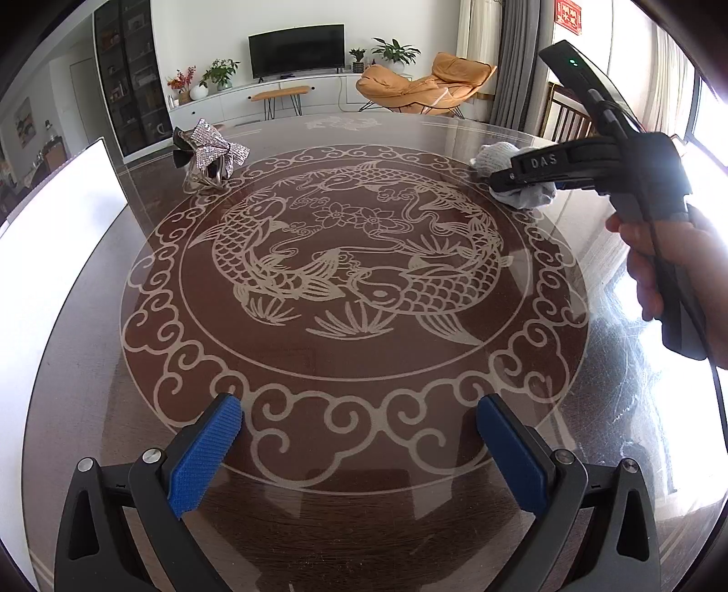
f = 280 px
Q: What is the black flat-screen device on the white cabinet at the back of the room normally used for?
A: It is normally used for watching shows, films and other video.
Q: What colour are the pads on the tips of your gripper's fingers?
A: The pads on the fingertips are blue.
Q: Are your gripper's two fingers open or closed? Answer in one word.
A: Open
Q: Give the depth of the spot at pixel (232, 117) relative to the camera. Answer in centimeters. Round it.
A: The spot at pixel (232, 117) appears at a camera distance of 199 centimetres.
